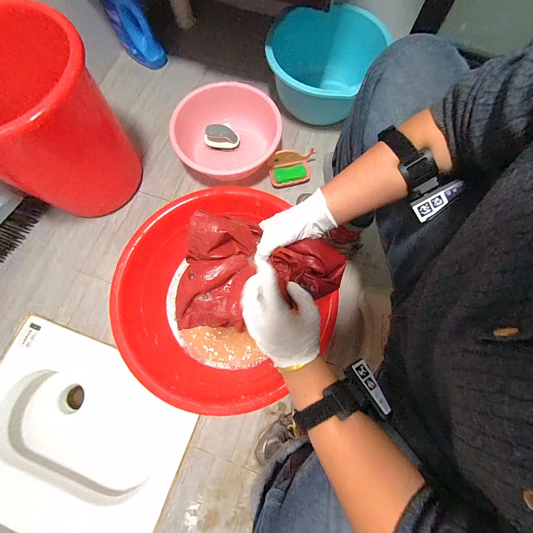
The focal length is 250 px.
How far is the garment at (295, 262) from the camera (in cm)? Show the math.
Endpoints: (183, 272), (343, 272)
Physical span ≈ 22.6 cm
Span in the image = 343 − 183 = 160 px
Distance from the camera = focal length × physical span / span in the image = 250 × 22.6 / 160 = 35.3 cm
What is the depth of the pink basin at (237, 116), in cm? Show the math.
Endpoints: (169, 131), (282, 131)
Physical span ≈ 35.2 cm
Span in the image = 282 − 169 = 113 px
Distance from the camera = focal length × physical span / span in the image = 250 × 35.2 / 113 = 77.9 cm
